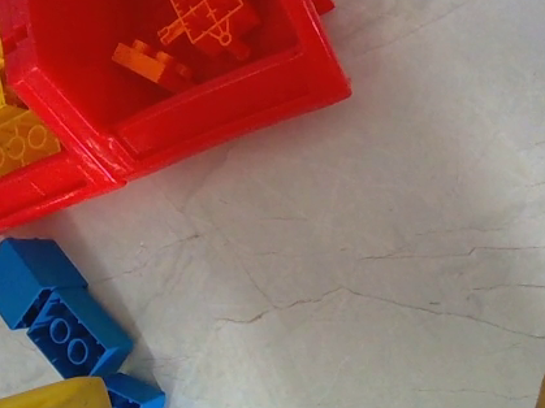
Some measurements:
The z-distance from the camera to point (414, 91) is 9.0 inches.
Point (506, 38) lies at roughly 8.4 inches from the camera.
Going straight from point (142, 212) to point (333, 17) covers 5.7 inches.
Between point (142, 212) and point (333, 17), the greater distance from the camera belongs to point (142, 212).
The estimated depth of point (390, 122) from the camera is 9.1 inches.
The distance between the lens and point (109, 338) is 10.8 inches.
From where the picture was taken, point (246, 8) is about 9.5 inches away.
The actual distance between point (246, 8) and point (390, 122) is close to 3.4 inches.
